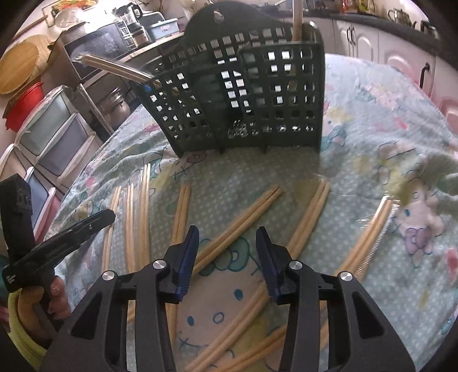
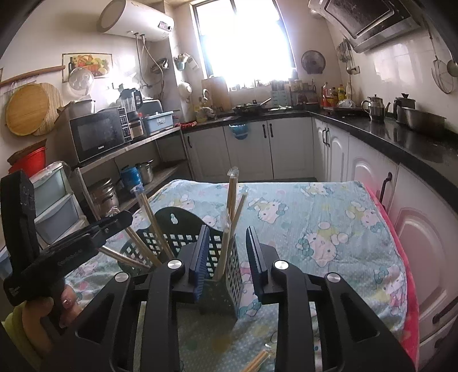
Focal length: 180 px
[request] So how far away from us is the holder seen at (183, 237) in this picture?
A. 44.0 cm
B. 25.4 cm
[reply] B
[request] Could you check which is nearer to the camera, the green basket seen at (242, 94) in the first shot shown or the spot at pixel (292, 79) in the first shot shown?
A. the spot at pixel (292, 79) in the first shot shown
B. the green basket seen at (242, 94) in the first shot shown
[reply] A
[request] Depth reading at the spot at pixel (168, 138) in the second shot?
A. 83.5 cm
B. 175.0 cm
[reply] B
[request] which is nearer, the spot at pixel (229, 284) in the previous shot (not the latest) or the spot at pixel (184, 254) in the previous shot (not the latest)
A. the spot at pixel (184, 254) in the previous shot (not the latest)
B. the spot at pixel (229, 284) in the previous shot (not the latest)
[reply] A
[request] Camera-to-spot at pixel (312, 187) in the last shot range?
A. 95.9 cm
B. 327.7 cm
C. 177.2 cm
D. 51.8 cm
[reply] D
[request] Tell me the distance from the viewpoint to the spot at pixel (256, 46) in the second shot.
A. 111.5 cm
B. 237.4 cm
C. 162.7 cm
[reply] C
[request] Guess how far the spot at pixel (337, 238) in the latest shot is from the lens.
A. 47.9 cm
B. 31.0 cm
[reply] B
